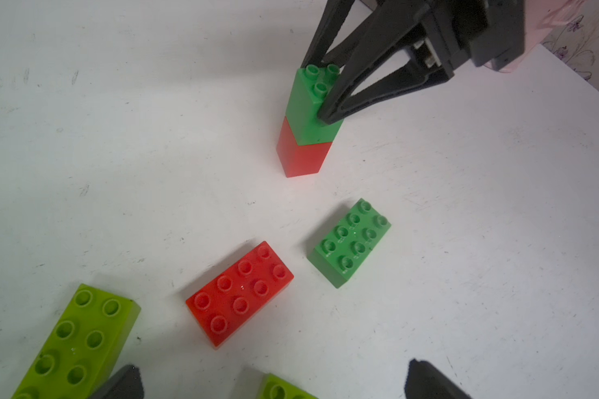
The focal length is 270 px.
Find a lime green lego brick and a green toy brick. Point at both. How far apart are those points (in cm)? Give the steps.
Lime green lego brick: pixel (74, 362), depth ≈ 13.8 cm
Green toy brick: pixel (340, 253), depth ≈ 19.6 cm
Difference across the image ≈ 15.3 cm
Depth difference = 19.6 - 13.8 = 5.8 cm
Total distance = sqrt(difference across the image^2 + depth difference^2) = sqrt(15.3^2 + 5.8^2) = 16.4 cm
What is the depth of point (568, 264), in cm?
26.3
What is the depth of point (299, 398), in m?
0.15
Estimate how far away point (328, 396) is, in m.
0.17
